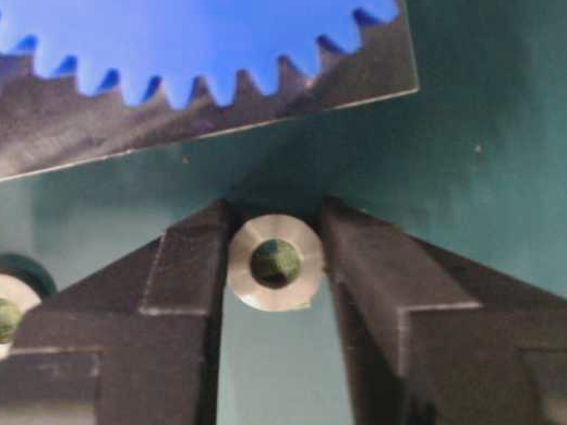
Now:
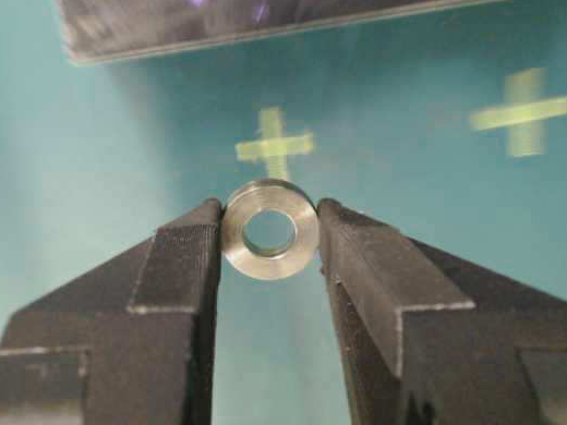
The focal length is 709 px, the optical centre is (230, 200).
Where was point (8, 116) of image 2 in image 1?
out of view
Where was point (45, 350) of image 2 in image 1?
on the gripper
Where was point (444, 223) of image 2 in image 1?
[247, 392]
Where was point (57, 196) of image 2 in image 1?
out of view
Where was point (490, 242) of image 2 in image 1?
[309, 412]
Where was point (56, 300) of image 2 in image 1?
on the gripper
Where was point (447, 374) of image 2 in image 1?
on the gripper
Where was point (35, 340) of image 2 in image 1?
on the gripper
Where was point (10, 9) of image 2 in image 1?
out of view
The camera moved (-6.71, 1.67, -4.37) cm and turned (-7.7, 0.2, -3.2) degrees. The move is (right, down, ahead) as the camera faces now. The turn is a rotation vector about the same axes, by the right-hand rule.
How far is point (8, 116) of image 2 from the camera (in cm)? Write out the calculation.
Match in image 1: out of view, so can't triangulate
Depth by eye ≈ 21.5 cm
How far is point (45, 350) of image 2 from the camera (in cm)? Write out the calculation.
Match in image 1: it moves with the camera, so can't triangulate
Depth by eye ≈ 8.3 cm
